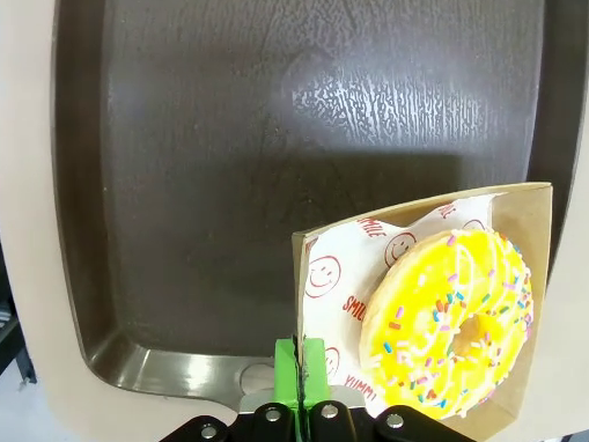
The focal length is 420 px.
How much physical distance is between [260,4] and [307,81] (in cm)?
4.8

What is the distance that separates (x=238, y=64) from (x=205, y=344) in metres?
0.170

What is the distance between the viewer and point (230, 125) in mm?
215

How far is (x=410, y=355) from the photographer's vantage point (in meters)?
0.165

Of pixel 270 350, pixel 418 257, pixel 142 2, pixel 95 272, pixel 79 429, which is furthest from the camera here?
pixel 79 429

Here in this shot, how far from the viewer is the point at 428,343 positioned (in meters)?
0.166

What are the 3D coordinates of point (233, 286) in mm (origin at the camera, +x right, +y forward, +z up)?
(-36, 244, -39)

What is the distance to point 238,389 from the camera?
0.812ft

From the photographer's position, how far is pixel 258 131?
0.709 feet

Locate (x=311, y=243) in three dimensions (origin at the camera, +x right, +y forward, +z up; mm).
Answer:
(6, 151, -8)

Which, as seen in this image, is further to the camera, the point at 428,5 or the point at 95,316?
the point at 95,316

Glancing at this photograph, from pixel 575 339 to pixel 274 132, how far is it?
28.1 centimetres

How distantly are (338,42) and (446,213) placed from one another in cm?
10.3

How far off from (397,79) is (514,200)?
0.284 ft

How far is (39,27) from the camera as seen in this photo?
19.6 cm

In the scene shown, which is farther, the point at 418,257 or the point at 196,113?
the point at 196,113

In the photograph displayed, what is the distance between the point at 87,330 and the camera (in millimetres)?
232

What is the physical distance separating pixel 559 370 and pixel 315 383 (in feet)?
0.917

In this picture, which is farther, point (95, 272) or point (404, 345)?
point (95, 272)

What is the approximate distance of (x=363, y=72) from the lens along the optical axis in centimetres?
20.7

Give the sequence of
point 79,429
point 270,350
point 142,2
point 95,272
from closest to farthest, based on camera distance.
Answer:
point 142,2
point 95,272
point 270,350
point 79,429

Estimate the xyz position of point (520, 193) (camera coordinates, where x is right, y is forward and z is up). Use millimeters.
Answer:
(108, 180, 14)

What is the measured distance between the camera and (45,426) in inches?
53.88
